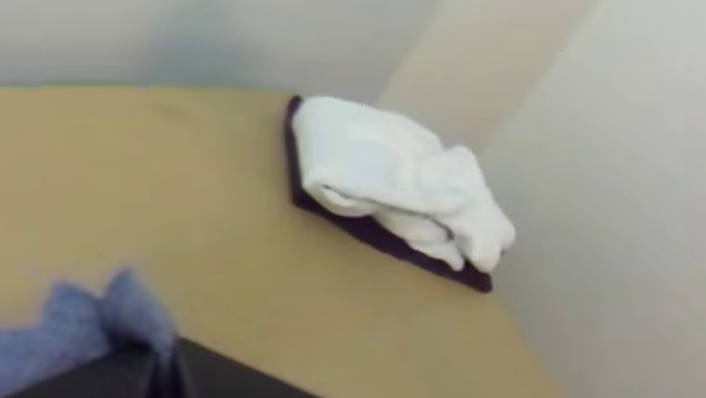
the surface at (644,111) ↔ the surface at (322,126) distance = 1.450 m
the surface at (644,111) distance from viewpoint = 1.643 m
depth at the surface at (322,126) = 0.587 m
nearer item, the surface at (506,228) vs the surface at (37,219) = the surface at (37,219)
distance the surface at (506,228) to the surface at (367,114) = 0.208 m
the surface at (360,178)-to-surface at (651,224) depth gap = 1.128 m
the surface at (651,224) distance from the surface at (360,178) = 1.485 m
